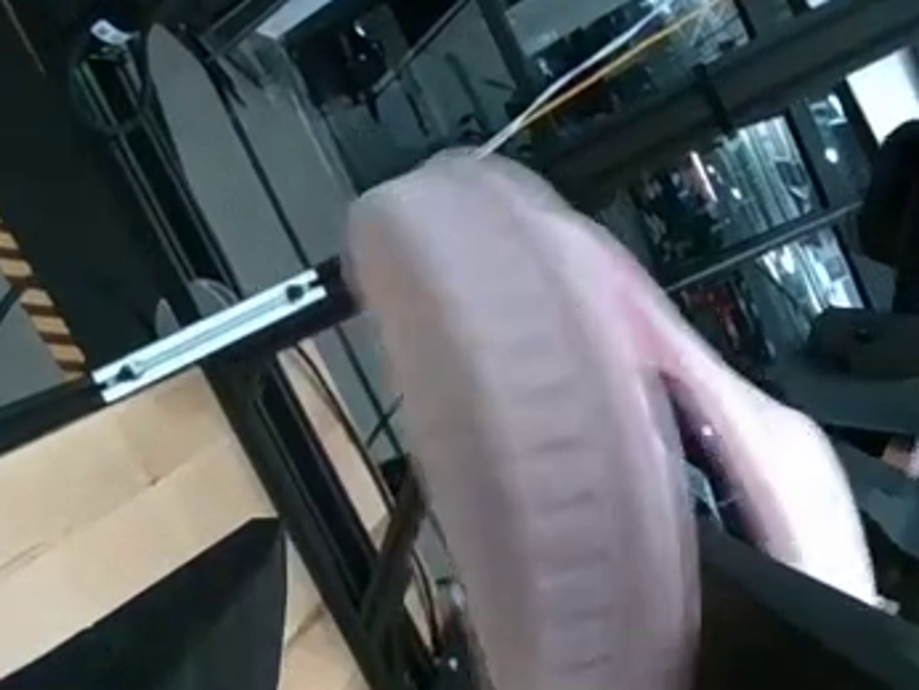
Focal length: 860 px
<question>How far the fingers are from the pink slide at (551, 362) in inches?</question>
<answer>1.1 inches.</answer>
